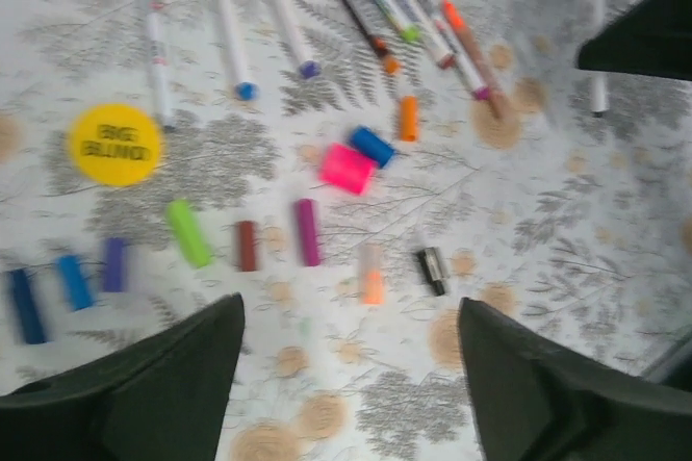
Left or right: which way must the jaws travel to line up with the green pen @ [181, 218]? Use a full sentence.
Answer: Compared with the jaws, the green pen @ [181, 218] is off to the left.
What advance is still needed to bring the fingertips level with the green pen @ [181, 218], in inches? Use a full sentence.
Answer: The forward distance from the fingertips along the gripper's axis to the green pen @ [181, 218] is 4.0 in.
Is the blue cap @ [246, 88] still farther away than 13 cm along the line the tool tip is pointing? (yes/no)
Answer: Yes.
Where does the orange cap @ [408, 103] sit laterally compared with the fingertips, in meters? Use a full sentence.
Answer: Measured left/right from the fingertips, the orange cap @ [408, 103] sits 0.038 m to the right.
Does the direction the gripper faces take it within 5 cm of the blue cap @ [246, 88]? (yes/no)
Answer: No.
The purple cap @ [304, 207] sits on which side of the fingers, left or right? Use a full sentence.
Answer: To grasp the purple cap @ [304, 207], the jaws have to slide left.
